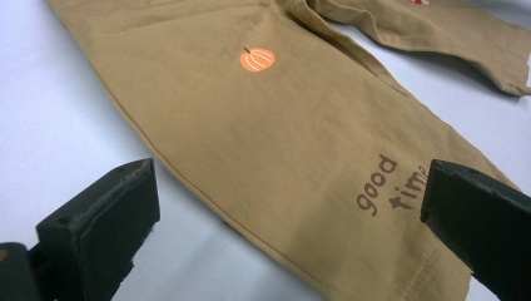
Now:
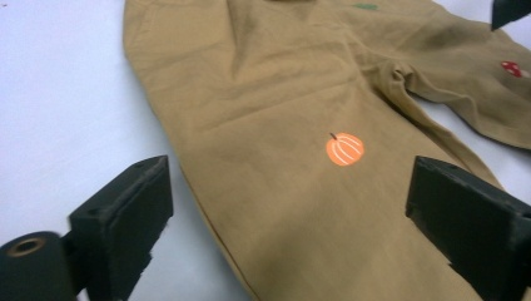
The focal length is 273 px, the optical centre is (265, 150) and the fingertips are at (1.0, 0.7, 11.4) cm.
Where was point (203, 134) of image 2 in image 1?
[110, 36]
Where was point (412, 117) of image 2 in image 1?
[316, 29]
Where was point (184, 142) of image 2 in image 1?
[91, 41]
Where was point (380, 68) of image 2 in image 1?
out of view
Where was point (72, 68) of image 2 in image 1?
out of view
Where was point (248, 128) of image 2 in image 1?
[157, 33]
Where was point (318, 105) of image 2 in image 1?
[228, 20]
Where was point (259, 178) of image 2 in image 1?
[170, 74]
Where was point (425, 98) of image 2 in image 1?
[332, 18]
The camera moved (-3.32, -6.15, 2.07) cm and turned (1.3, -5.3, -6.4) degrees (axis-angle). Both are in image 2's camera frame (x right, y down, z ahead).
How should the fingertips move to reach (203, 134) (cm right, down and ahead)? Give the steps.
Same point in image 1: (110, 36)
Lens distortion: small
Without the rotation = (110, 36) rotated by (-1.3, 5.3, 6.4) degrees = (155, 34)
Parallax in y = 34 - 134 = -100 px
Pixels from centre = 34 - 150 = -116 px
Depth = (focal length * move down - pixels from centre * move ahead) / parallax = (273 * (-6.15) - (-116) * 2.07) / (-100) = (-1678.95 - (-240.12)) / (-100) = -1438.83 / (-100) = 14.4 cm
Right of the camera = (x - centre x) * depth / focal length = (203 - 265) * 14.4 / 273 = -3.3 cm
Down from the camera = (y - centre y) * depth / focal length = (134 - 150) * 14.4 / 273 = -0.8 cm
From the fingertips = (right, down, depth) - fingertips = (-3.3, -0.8, 14.4) - (1.0, 0.7, 11.4) = (-4.3, -1.5, 3.0) cm
Would the fingertips close on that exact spot? no
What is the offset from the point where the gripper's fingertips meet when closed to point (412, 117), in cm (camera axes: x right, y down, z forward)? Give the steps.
Same point in image 1: (316, 29)
Lens distortion: small
Without the rotation = (316, 29) rotated by (-1.3, 5.3, 6.4) degrees = (355, 41)
Parallax in y = 41 - 117 = -76 px
Pixels from centre = 41 - 150 = -109 px
Depth = (focal length * move down - pixels from centre * move ahead) / parallax = (273 * (-6.15) - (-109) * 2.07) / (-76) = (-1678.95 - (-225.63)) / (-76) = -1453.32 / (-76) = 19.1 cm
Right of the camera = (x - centre x) * depth / focal length = (412 - 265) * 19.1 / 273 = 10.3 cm
Down from the camera = (y - centre y) * depth / focal length = (117 - 150) * 19.1 / 273 = -2.3 cm
From the fingertips = (right, down, depth) - fingertips = (10.3, -2.3, 19.1) - (1.0, 0.7, 11.4) = (9.3, -3.0, 7.7) cm
Would the fingertips close on that exact spot? no
